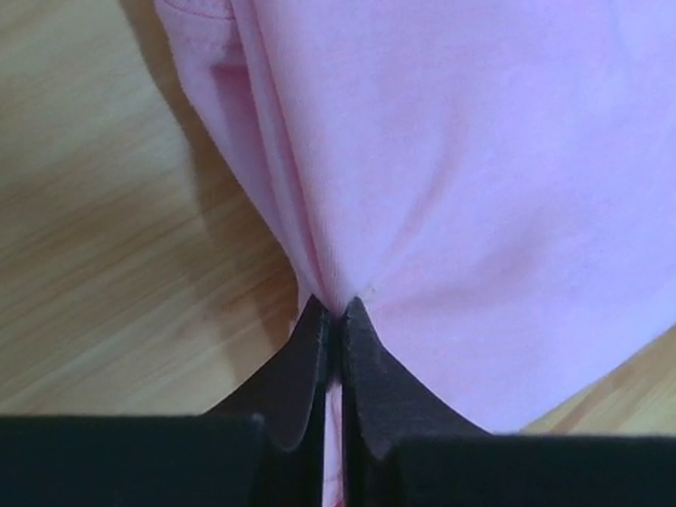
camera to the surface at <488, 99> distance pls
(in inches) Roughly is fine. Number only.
6

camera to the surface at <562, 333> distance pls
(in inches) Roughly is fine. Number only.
8

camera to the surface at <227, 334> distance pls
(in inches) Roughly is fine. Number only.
6

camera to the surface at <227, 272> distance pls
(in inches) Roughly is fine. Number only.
6

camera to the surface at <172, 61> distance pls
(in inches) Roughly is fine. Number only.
5

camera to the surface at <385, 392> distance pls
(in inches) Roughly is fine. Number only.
3

